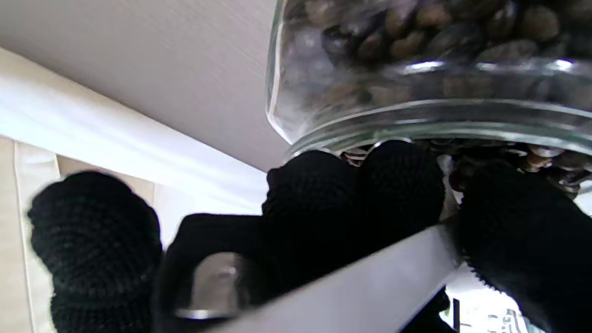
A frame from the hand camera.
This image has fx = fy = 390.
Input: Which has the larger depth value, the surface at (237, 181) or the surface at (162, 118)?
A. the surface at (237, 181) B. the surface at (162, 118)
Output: A
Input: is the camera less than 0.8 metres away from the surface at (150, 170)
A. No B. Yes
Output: B
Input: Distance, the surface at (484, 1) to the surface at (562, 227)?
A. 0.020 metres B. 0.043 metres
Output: B
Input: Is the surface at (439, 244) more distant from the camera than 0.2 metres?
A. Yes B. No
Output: B
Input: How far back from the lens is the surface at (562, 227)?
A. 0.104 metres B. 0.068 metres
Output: B
